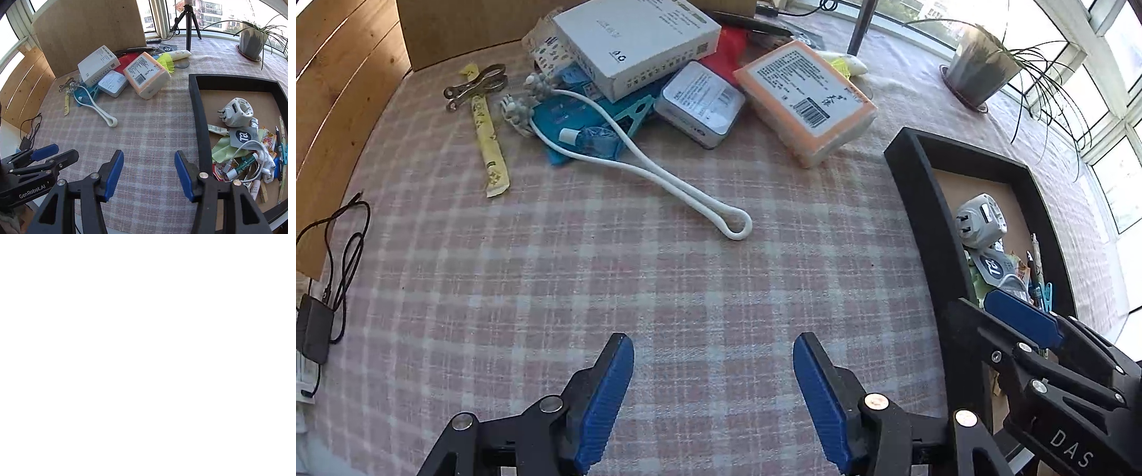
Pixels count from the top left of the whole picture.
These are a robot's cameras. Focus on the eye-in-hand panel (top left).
Can you measure point (221, 58) to the black tray at (199, 112)? Answer in a sentence. The Euclidean distance from point (221, 58) to the black tray at (199, 112) measures 29.2 cm.
i need the depth for the black tray at (199, 112)
Answer in a sentence. From the viewpoint of this photo, the black tray at (199, 112) is 19.3 cm away.
Which is closer: the cardboard panel at (89, 30), the white plug adapter at (237, 112)? Answer in a sentence. Of the cardboard panel at (89, 30) and the white plug adapter at (237, 112), the lower depth value goes to the white plug adapter.
Which is nearer in depth, the white tube at (180, 54) or point (245, 91)? Answer in a sentence. Between the white tube at (180, 54) and point (245, 91), the one that comes first in depth is point (245, 91).
For the log: distance between the white plug adapter at (237, 112) and the white tube at (180, 54)? Answer in a sentence. The segment joining the white plug adapter at (237, 112) and the white tube at (180, 54) has a length of 25.6 cm.
depth from camera for the green tube at (244, 164)
Answer in a sentence. The distance from the camera to the green tube at (244, 164) is 14.0 cm.
In this picture, how far from the camera is point (221, 58)? Answer in a sentence. From the lens, point (221, 58) is about 32.0 cm away.
Please tell me the depth of the tripod at (189, 22) as seen from the camera. Answer in a sentence. The tripod at (189, 22) lies at roughly 30.0 cm from the camera.
